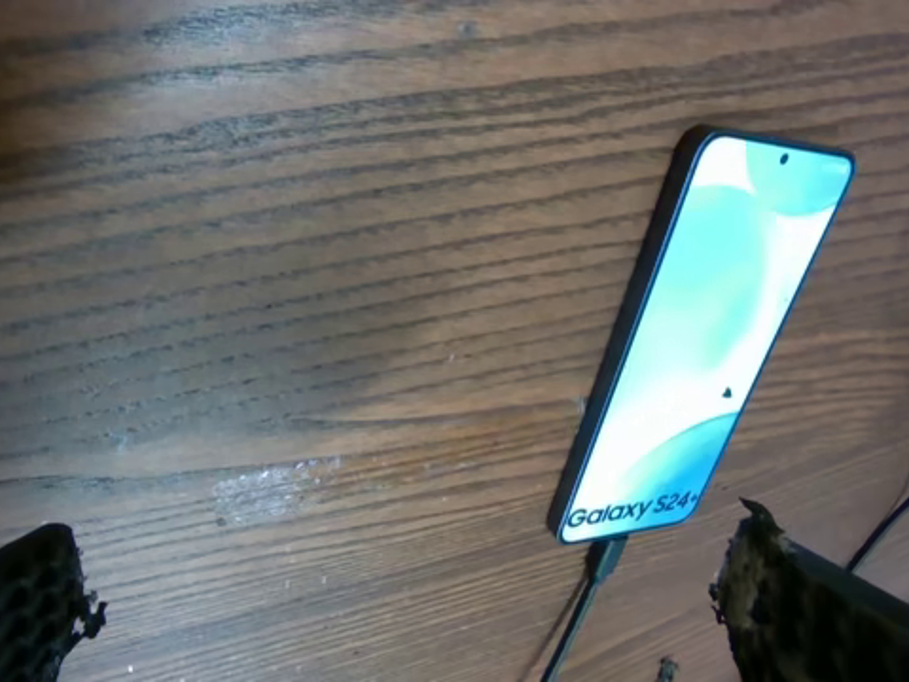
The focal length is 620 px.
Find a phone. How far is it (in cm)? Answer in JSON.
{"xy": [754, 188], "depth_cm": 19.0}
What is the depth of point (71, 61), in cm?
11.6
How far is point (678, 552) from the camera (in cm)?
29.4
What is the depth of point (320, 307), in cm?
16.0
